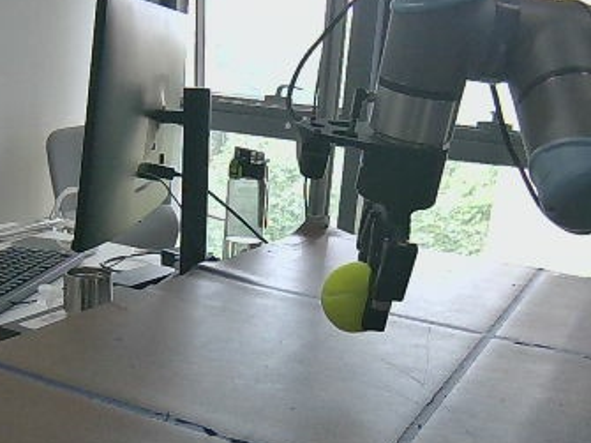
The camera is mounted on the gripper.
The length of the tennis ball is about 2 inches.
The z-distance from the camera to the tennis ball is 27 inches.
